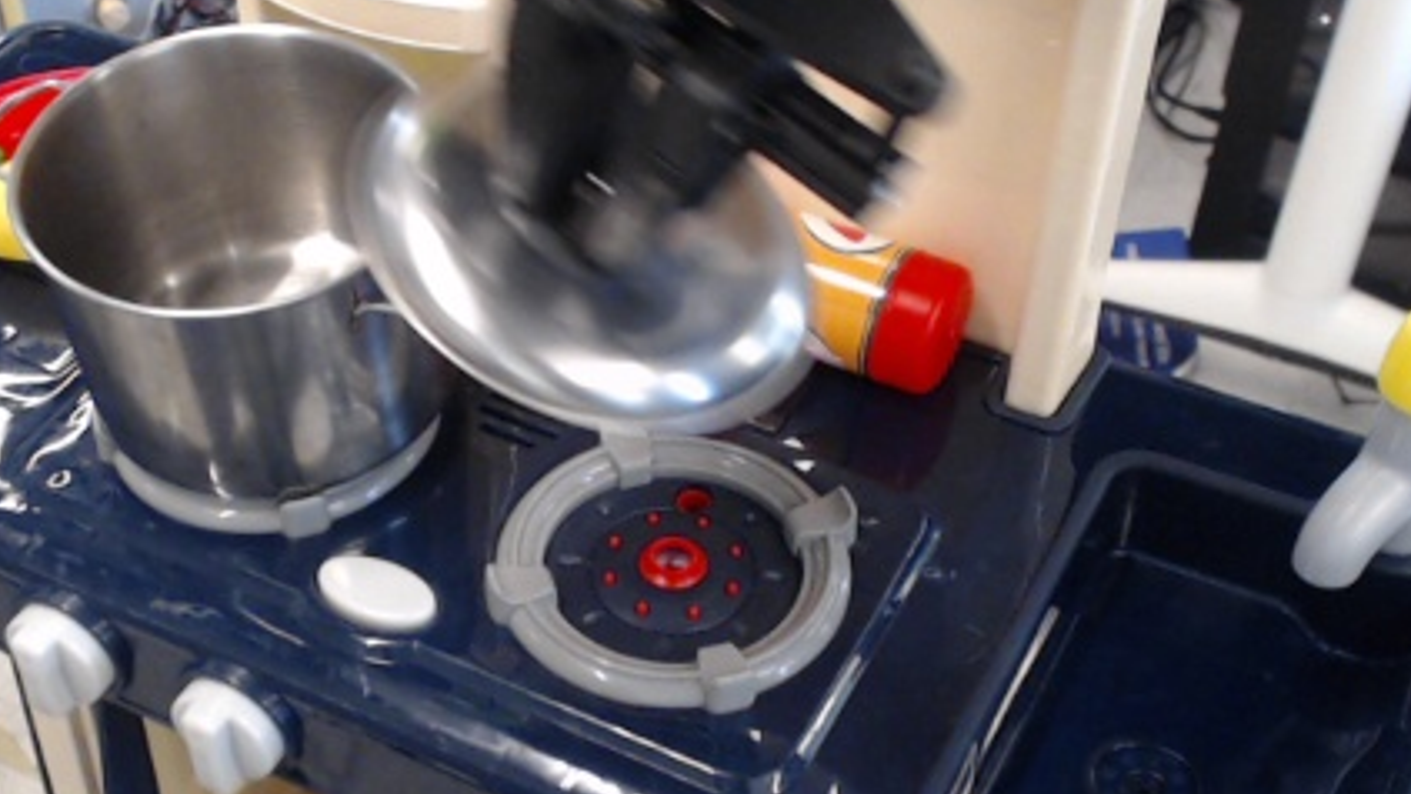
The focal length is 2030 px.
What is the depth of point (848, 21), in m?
0.326
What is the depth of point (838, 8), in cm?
32.7
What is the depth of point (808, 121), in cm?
33.7
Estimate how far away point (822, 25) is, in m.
0.324
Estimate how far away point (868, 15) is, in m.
0.328
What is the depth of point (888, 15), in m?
0.329
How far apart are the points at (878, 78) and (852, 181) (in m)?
0.022
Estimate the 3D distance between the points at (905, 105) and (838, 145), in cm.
1.9
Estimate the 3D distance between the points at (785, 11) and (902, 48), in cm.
2.0
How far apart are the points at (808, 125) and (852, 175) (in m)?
0.011
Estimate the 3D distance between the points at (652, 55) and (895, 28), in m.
0.044
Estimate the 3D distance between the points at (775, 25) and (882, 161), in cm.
3.0
